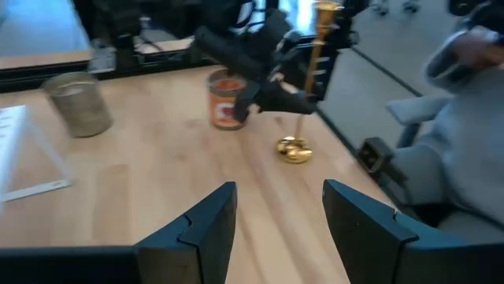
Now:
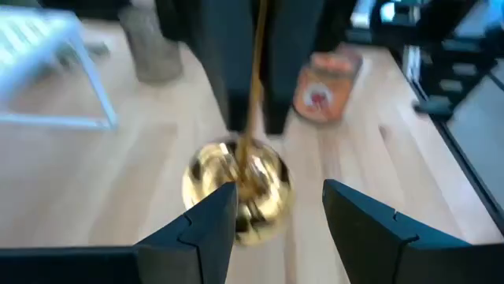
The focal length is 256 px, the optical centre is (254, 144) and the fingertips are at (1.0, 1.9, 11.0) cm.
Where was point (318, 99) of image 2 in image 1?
[228, 112]
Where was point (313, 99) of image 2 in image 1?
[224, 112]
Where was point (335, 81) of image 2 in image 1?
[235, 97]
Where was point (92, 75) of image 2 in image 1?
[43, 145]
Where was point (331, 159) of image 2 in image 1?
[249, 150]
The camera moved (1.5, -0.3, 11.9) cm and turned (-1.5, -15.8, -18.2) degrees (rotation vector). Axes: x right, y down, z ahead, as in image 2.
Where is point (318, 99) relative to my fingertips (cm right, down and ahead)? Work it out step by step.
Match in image 1: (228, 112)
Lens distortion: small
Corrected for the turn = (228, 112) rotated by (1.5, 15.8, 18.2) degrees = (311, 109)
Shift in y = 109 − 99 = 10 px
Pixels from centre = 109 − 144 = -35 px
Depth = (focal length × move down − pixels from centre × move ahead) / shift = (256 × (-0.3) − (-35) × 11.9) / 10 = (-76.8 − (-416.5)) / 10 = 339.7 / 10 = 34.0 cm
Right of the camera = (x − centre x) × depth / focal length = (318 − 254) × 34.0 / 256 = 8.5 cm
Down from the camera = (y − centre y) × depth / focal length = (99 − 144) × 34.0 / 256 = -6.0 cm
Offset = (right, down, depth) − fingertips = (8.5, -6.0, 34.0) − (1.0, 1.9, 11.0) = (7.5, -7.9, 23.0) cm
Between the fingers? no
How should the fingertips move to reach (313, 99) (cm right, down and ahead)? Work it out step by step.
Match in image 1: (224, 112)
Lens distortion: small
Corrected for the turn = (224, 112) rotated by (1.5, 15.8, 18.2) degrees = (307, 108)
Shift in y = 108 − 99 = 9 px, too small to triangulate
Depth by eye ≈ 34.3 cm
Right of the camera = (x − centre x) × depth / focal length = (313 − 254) × 34.3 / 256 = 7.9 cm
Down from the camera = (y − centre y) × depth / focal length = (99 − 144) × 34.3 / 256 = -6.0 cm
Offset = (right, down, depth) − fingertips = (7.9, -6.0, 34.3) − (1.0, 1.9, 11.0) = (6.9, -7.9, 23.3) cm
Between the fingers? no
